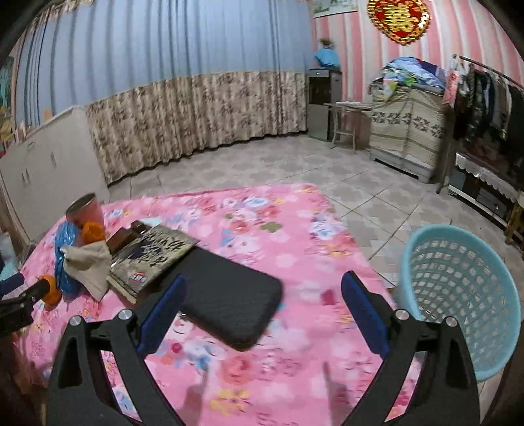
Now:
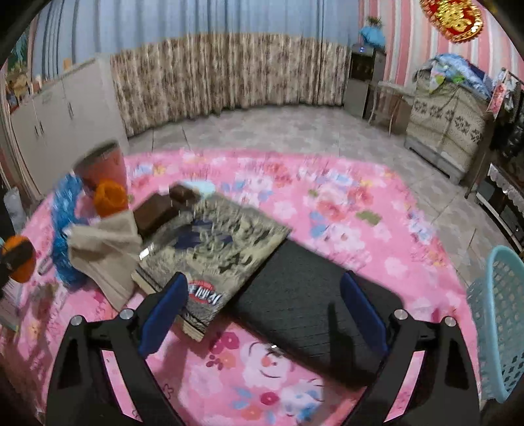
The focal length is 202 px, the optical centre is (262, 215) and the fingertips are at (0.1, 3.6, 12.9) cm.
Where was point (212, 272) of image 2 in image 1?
[146, 267]
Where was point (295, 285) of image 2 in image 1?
[199, 274]
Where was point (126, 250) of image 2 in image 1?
[103, 262]
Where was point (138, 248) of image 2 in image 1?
[110, 261]
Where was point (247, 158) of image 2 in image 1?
[187, 197]
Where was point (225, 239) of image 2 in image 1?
[157, 250]
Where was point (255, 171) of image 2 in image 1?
[191, 206]
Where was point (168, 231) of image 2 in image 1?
[126, 249]
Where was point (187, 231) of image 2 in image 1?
[138, 248]
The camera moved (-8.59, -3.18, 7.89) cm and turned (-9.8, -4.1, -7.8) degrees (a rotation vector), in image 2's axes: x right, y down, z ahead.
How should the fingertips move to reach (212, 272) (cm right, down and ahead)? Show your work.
In image 1: (146, 267)
Lens distortion: too large to triangulate
Estimated depth ≈ 13.0 cm
Right of the camera ≈ -3.4 cm
Down from the camera ≈ 3.9 cm
From the fingertips = (right, down, depth) - fingertips = (-3.4, 3.9, 13.0) - (0.1, 3.6, 12.9) = (-3.5, 0.3, 0.1) cm
Between the fingers? maybe
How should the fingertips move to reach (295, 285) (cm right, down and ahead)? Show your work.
In image 1: (199, 274)
Lens distortion: too large to triangulate
Estimated depth ≈ 13.6 cm
Right of the camera ≈ 2.3 cm
Down from the camera ≈ 5.0 cm
From the fingertips = (right, down, depth) - fingertips = (2.3, 5.0, 13.6) - (0.1, 3.6, 12.9) = (2.2, 1.4, 0.7) cm
Between the fingers? maybe
